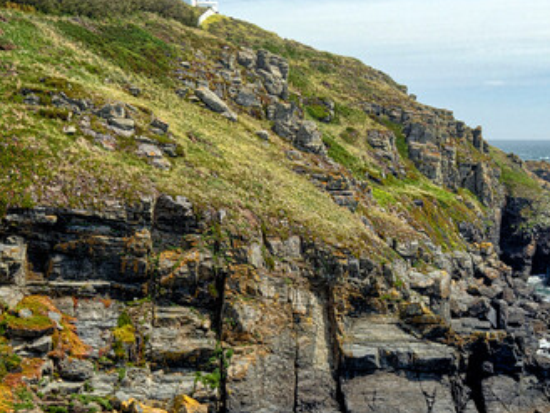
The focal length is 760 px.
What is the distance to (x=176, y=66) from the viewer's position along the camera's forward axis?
73.7 meters

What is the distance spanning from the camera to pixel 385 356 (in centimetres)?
4838

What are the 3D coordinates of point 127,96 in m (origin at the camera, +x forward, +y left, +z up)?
(62.83, 11.74, 8.89)

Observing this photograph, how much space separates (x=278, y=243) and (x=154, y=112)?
16516 millimetres

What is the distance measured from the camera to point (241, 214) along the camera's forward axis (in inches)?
2048

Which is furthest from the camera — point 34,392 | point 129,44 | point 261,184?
point 129,44

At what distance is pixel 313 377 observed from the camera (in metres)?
47.5

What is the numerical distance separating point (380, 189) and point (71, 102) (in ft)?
101

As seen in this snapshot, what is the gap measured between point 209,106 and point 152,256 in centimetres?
2388

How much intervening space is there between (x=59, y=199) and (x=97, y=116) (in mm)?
10297

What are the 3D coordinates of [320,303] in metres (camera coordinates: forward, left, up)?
(50.21, -2.98, -6.34)

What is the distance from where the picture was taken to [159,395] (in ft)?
148

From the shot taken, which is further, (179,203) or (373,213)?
(373,213)

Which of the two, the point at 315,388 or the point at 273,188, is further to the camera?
the point at 273,188

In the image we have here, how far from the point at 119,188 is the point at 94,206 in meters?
2.18

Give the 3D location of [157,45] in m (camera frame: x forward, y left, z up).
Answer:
(75.84, 11.34, 15.69)

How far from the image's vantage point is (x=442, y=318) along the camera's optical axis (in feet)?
168

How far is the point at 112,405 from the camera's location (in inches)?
1724

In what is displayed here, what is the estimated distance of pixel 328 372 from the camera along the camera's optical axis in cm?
4799

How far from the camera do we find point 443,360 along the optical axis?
4859cm

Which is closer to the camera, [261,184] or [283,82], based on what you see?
[261,184]

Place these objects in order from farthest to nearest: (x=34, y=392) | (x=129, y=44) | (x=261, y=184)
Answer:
1. (x=129, y=44)
2. (x=261, y=184)
3. (x=34, y=392)

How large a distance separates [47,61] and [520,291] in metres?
50.4
